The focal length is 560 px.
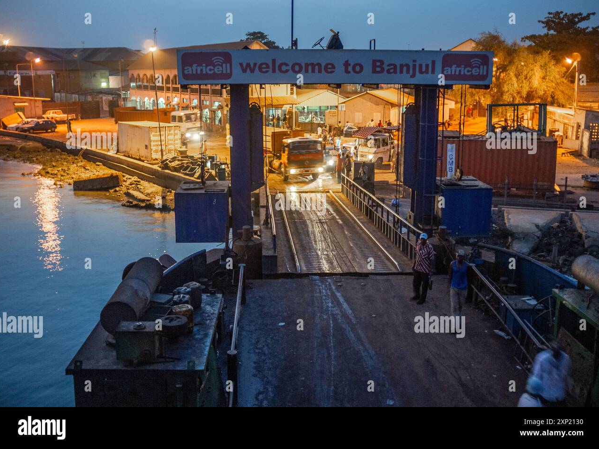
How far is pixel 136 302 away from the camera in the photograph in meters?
8.40

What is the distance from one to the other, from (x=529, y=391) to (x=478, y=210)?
935 centimetres

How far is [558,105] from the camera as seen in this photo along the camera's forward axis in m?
54.4

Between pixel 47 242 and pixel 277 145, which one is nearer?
pixel 47 242

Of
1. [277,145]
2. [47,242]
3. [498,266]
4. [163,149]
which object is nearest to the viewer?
[498,266]

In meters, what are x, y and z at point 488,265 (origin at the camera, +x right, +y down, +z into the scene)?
(4.76, 1.03, 14.11)

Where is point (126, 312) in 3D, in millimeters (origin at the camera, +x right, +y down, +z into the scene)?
(-2513, 1277, 8122)

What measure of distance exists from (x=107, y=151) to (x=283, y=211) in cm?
3202

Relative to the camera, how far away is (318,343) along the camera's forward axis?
10.4m

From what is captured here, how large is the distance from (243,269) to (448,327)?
14.5 ft

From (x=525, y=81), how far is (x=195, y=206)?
4737cm

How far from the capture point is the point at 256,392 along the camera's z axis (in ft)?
28.7

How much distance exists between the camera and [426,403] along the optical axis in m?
8.46

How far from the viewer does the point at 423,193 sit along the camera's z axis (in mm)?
15930

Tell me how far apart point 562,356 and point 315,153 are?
2589cm

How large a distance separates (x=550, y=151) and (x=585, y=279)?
23.6 metres

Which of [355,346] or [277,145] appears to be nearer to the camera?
[355,346]

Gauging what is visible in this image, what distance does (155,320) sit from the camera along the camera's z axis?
8.24 meters

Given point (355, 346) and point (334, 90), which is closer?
point (355, 346)

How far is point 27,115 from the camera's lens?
71.0m

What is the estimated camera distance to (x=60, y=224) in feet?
112

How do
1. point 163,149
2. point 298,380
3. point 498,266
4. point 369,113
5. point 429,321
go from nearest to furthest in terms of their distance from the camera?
point 298,380 < point 429,321 < point 498,266 < point 163,149 < point 369,113

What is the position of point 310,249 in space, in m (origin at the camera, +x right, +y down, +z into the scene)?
(0.33, 0.77, 17.28)
